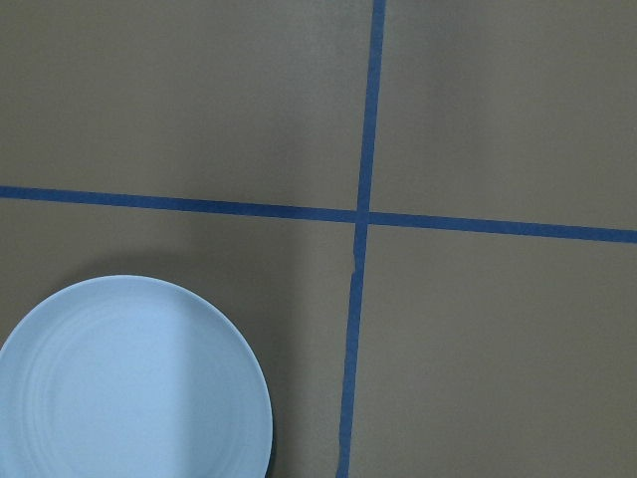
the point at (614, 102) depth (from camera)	0.36 meters
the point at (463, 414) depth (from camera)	0.37 meters
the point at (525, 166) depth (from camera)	0.37 meters
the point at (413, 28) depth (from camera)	0.37 meters
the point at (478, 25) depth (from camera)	0.37 meters
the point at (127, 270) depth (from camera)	0.38 meters
